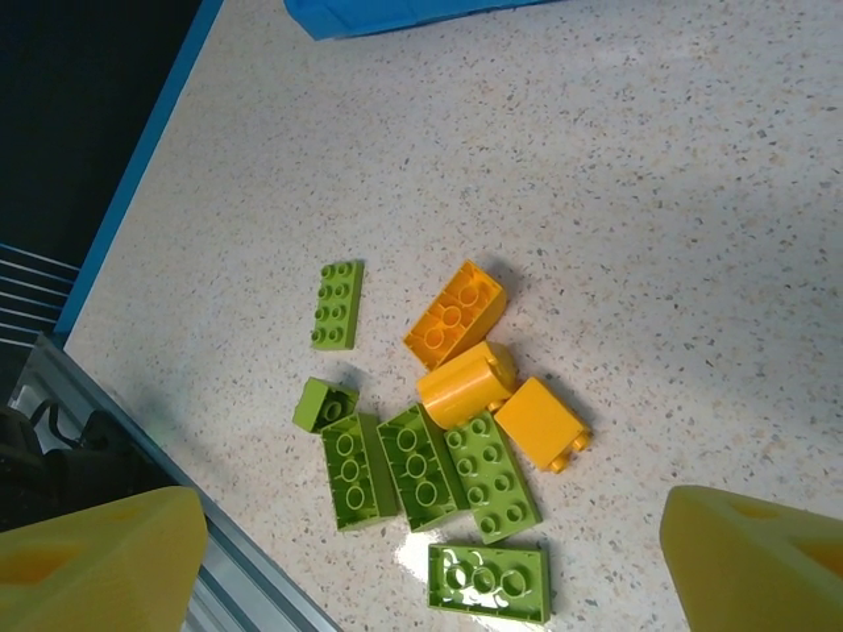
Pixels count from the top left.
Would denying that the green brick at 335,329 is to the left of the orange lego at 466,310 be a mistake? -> Yes
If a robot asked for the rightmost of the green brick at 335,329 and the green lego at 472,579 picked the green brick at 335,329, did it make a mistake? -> Yes
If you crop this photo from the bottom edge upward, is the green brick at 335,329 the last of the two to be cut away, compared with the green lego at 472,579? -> Yes
